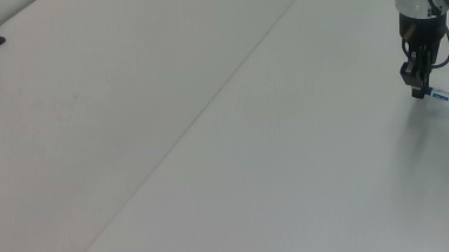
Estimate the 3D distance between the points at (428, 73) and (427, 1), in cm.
18.7
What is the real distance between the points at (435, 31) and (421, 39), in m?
0.025
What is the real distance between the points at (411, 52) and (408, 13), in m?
0.078
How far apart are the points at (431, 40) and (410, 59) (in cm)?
4.7
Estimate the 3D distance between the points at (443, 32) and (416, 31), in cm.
4.9
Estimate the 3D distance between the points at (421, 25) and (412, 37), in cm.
2.7
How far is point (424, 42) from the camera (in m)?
1.127
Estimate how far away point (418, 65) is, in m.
1.168
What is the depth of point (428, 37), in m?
1.120
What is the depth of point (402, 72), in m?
1.148
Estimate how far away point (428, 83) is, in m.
1.234
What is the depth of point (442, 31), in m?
1.129
